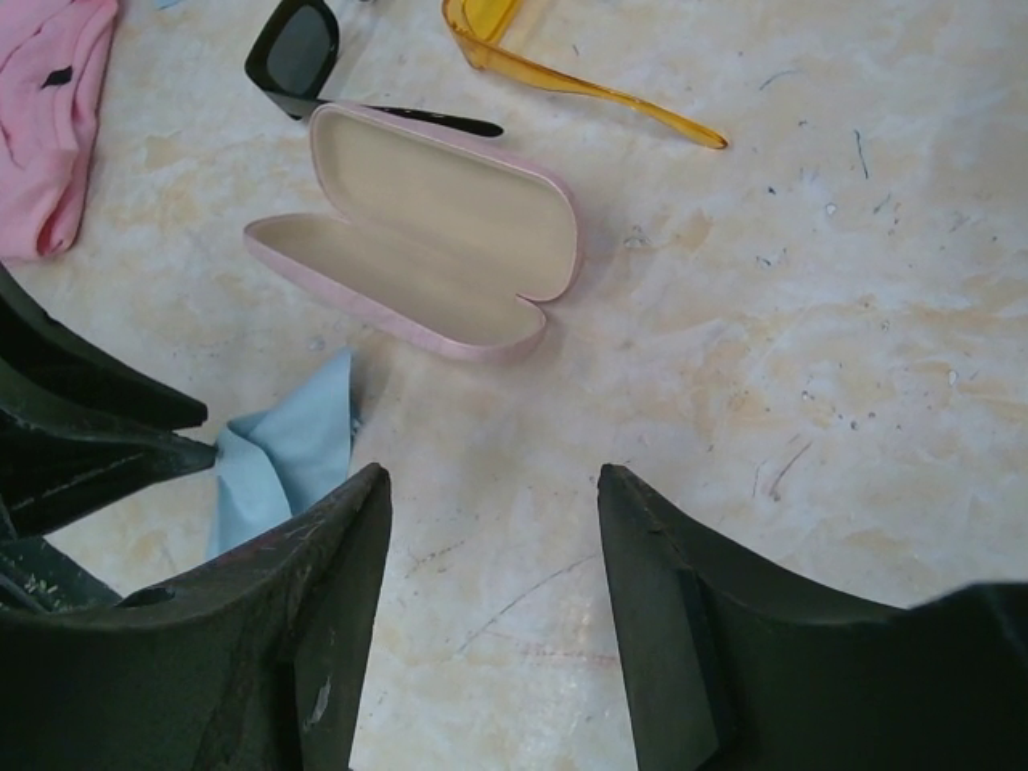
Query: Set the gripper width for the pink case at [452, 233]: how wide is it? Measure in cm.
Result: 9.3 cm
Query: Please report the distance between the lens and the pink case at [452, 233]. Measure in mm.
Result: 318 mm
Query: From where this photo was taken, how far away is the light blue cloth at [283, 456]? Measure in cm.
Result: 31.5 cm
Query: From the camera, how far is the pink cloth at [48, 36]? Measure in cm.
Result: 45.3 cm
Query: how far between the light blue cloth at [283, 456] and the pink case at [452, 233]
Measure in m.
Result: 0.141 m
